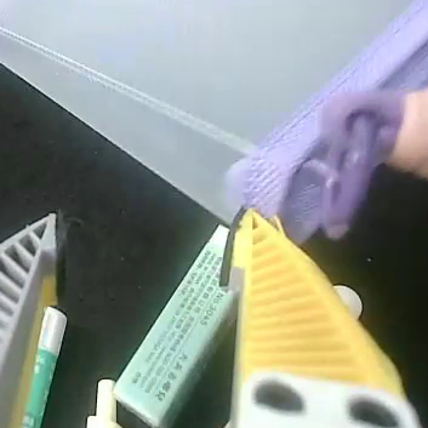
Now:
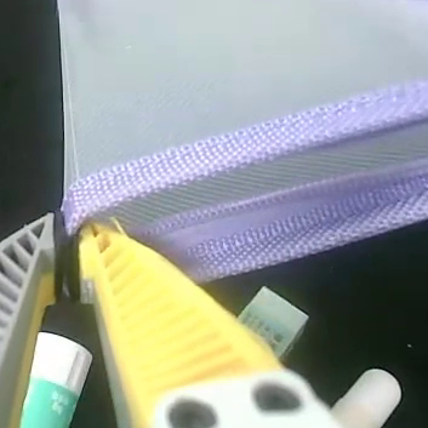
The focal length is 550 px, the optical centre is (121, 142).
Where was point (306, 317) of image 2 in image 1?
hidden
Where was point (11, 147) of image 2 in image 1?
out of view
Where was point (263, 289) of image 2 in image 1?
[222, 230]
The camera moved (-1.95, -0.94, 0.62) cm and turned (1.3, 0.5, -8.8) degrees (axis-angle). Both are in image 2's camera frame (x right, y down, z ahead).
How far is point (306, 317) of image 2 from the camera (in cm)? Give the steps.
Match in image 1: hidden, so can't triangulate
Estimated depth ≈ 17.8 cm
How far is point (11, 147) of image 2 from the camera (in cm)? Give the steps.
Match in image 1: out of view, so can't triangulate
Estimated depth ≈ 25.3 cm
